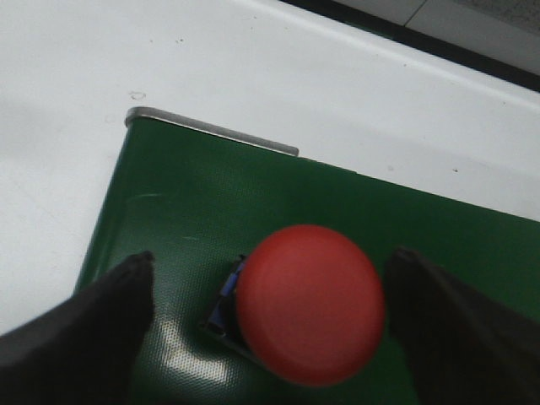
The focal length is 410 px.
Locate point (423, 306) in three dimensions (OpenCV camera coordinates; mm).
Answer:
(36, 29, 99)

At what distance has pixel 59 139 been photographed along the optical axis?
0.241 meters

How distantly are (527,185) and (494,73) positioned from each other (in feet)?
0.345

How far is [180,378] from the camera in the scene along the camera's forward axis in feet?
0.510

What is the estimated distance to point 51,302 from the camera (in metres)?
0.213

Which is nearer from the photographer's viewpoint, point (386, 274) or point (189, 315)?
point (386, 274)

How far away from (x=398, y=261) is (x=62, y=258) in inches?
7.14

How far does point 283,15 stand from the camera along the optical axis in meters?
0.320

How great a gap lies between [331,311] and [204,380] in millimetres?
80

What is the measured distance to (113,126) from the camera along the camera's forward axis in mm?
253

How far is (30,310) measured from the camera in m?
0.209

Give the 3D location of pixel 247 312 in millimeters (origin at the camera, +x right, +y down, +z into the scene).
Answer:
(-6, 31, 101)

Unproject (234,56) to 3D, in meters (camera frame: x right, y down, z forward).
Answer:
(-0.026, -0.091, 0.295)

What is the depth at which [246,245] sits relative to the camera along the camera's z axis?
7.06 inches

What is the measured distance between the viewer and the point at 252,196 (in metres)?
0.187

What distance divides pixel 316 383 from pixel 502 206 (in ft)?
0.902

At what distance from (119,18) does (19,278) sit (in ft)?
0.571

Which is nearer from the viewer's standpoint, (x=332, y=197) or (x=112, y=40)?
(x=332, y=197)

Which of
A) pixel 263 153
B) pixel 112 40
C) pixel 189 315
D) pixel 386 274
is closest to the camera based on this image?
pixel 386 274

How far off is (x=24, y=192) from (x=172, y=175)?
102 millimetres

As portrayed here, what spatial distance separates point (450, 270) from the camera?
20.4 cm

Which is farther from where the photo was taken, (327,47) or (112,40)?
(327,47)

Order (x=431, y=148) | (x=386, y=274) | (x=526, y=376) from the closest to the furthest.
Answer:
(x=526, y=376)
(x=386, y=274)
(x=431, y=148)
